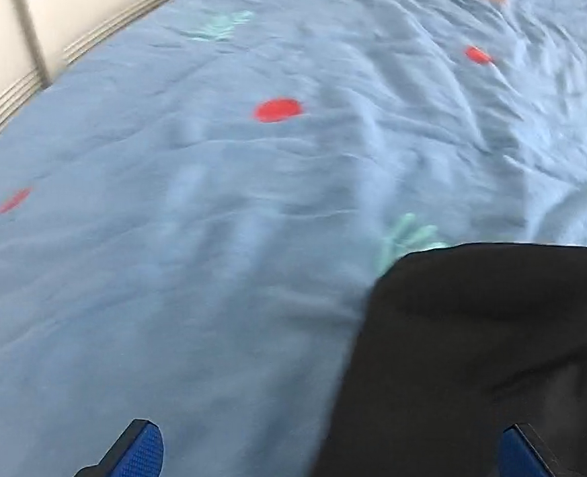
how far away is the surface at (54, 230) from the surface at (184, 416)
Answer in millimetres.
189 millimeters

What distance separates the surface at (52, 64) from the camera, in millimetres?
714 millimeters

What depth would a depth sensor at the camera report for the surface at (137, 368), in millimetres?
219 millimeters

